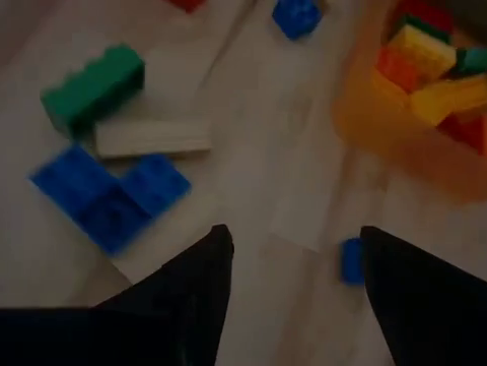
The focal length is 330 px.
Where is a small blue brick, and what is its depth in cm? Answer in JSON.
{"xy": [350, 260], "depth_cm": 24.5}
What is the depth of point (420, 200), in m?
0.30
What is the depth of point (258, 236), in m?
0.24
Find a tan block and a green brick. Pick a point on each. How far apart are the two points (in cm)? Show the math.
Tan block: pixel (150, 137), depth ≈ 21.7 cm
Green brick: pixel (92, 86), depth ≈ 19.7 cm
Difference in the image plane ≈ 4.0 cm
Depth difference = 21.7 - 19.7 = 2.0 cm
Total distance = √(difference in the image plane² + depth difference²) = √(4.0² + 2.0²) = 4.5 cm
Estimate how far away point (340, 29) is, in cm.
33.8
